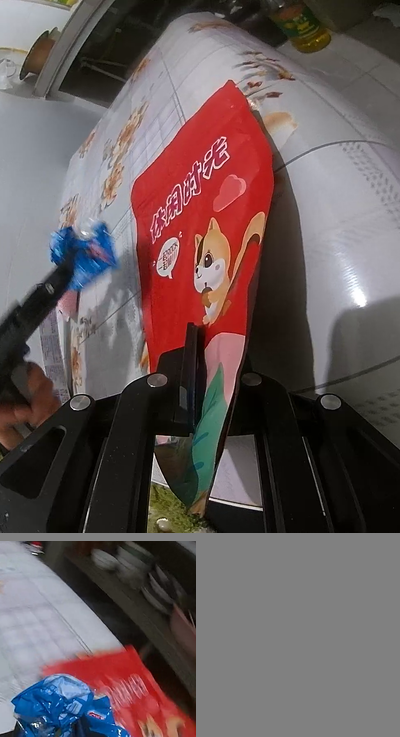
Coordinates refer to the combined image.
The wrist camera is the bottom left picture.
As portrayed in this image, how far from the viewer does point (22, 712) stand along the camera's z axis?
10.1cm

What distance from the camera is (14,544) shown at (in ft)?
1.368

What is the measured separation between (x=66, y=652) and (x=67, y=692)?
117mm

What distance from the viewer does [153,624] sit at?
2.331ft

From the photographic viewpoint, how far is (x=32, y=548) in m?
0.878

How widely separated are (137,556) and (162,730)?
2.726 ft

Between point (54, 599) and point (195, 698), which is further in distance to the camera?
point (195, 698)

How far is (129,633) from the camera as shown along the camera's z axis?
3.955 ft

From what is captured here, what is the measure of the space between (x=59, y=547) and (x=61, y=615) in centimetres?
80.1

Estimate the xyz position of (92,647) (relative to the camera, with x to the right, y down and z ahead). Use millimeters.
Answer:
(-7, 11, 253)

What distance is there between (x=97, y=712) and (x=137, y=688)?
0.308 ft

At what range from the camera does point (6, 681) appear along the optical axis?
0.530ft

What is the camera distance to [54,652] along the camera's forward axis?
217 millimetres

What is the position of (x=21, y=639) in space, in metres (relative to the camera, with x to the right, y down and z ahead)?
(-0.084, -0.001, 0.208)

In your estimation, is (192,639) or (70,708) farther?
(192,639)

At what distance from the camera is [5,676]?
165 millimetres

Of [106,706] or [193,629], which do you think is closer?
[106,706]
